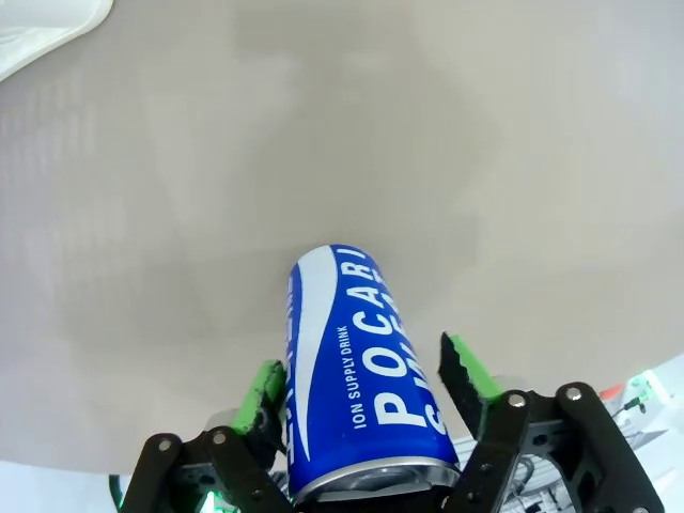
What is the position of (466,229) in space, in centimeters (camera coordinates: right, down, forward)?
(6.9, -1.9, 20.8)

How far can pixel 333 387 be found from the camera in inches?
4.32

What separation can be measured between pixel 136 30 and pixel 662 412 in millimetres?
771

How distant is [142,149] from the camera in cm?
16.9

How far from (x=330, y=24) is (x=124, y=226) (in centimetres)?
14.7

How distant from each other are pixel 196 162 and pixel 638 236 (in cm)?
29.3

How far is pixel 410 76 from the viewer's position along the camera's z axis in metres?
0.167

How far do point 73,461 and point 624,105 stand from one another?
54.3 cm

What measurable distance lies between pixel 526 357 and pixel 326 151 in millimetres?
209

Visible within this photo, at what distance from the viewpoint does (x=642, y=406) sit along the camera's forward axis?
1.609 ft

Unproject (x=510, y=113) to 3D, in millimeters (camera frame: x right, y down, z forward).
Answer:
(87, -78, 178)

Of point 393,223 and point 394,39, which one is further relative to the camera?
point 393,223

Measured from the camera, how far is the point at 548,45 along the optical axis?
0.161 metres

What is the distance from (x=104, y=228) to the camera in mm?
185

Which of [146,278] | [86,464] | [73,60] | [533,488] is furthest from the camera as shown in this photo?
[533,488]

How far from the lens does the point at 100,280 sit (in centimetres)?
19.9

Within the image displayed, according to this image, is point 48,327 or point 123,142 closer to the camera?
point 123,142

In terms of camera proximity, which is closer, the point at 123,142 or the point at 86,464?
the point at 123,142

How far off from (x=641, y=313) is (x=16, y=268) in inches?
18.89

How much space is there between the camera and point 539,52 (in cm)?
16.3

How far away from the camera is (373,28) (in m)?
0.154

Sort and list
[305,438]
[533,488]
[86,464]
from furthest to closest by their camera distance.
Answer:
[533,488]
[86,464]
[305,438]

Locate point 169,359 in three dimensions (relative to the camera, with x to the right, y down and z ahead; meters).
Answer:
(-0.114, 0.063, 0.230)
